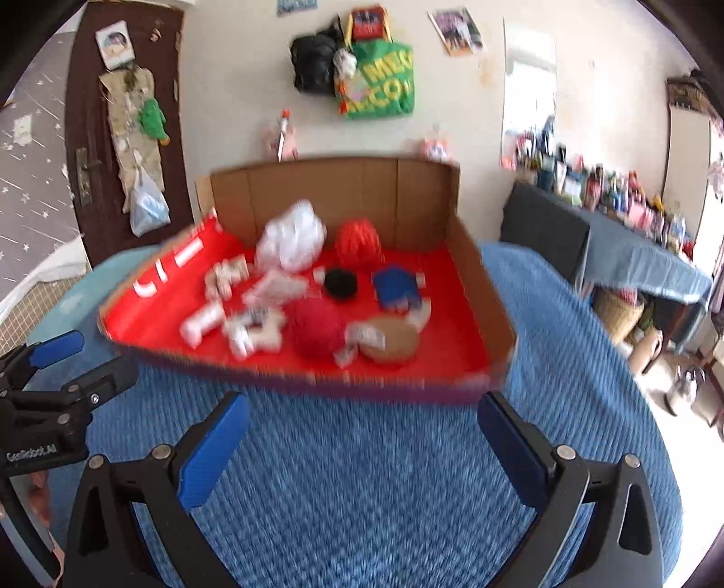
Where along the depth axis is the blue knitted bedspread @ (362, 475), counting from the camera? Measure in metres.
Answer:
0.152 metres.
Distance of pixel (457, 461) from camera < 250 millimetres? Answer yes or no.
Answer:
Yes.
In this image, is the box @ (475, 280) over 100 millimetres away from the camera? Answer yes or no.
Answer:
Yes.
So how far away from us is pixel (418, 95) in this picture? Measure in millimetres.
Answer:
958 millimetres.
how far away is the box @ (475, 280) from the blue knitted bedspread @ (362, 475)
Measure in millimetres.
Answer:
177 millimetres.
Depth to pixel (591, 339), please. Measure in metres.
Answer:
0.238 metres.
